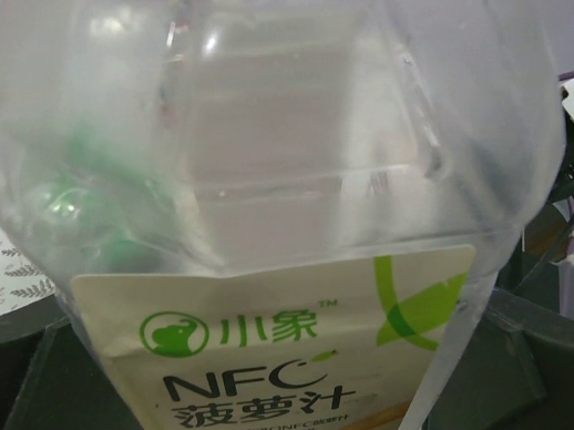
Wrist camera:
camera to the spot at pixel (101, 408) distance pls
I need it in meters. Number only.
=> 0.093
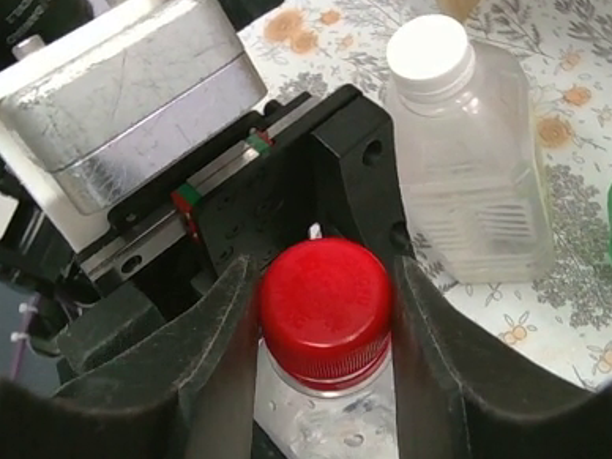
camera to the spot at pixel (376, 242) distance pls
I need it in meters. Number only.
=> 0.189
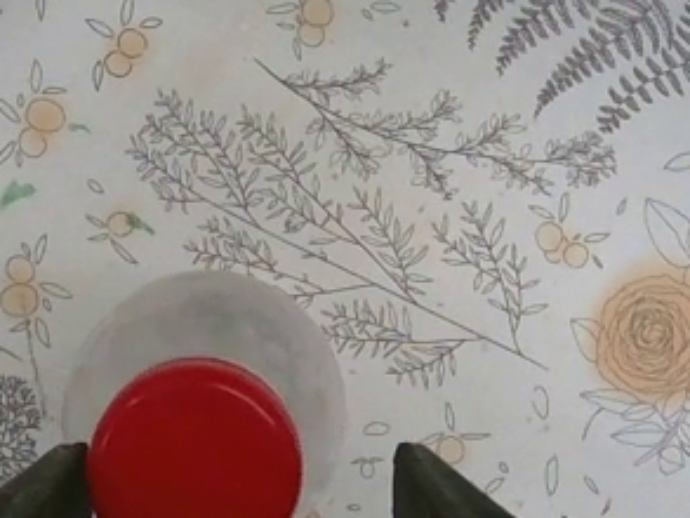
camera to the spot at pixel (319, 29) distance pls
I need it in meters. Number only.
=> 0.309
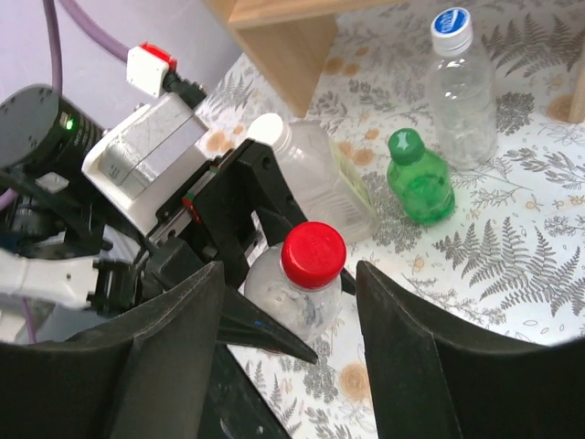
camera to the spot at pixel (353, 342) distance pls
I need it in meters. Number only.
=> 0.450
